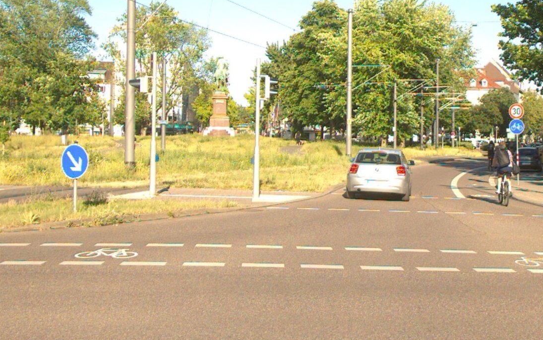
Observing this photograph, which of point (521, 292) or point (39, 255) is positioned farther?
point (39, 255)

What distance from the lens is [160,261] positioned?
9923 millimetres

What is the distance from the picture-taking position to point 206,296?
7742mm

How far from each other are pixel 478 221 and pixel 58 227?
26.9 feet

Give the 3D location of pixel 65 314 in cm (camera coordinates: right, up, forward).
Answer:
(-170, -114, 691)

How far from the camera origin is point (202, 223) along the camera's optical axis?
14761 millimetres

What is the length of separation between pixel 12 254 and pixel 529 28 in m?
38.1

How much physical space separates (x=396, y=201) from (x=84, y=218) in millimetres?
10148

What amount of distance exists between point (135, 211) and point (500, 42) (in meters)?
31.3

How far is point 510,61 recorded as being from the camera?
4349 centimetres

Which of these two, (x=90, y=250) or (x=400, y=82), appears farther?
(x=400, y=82)

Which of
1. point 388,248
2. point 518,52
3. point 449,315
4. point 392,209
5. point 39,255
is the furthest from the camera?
point 518,52

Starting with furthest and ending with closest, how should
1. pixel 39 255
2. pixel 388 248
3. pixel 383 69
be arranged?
pixel 383 69 → pixel 388 248 → pixel 39 255

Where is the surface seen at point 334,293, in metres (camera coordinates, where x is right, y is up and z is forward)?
(0.63, -1.16, 7.97)

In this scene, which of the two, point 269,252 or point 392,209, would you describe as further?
point 392,209

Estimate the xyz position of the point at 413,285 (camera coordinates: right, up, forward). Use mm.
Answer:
(1498, -1160, 8448)

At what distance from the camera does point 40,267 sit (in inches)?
371

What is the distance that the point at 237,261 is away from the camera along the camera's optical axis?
10.0 metres

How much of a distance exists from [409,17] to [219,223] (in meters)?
66.9

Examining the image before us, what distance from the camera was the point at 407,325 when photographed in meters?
6.58

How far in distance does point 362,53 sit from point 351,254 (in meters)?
66.7

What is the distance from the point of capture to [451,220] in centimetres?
1629

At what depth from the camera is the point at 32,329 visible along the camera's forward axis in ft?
20.9
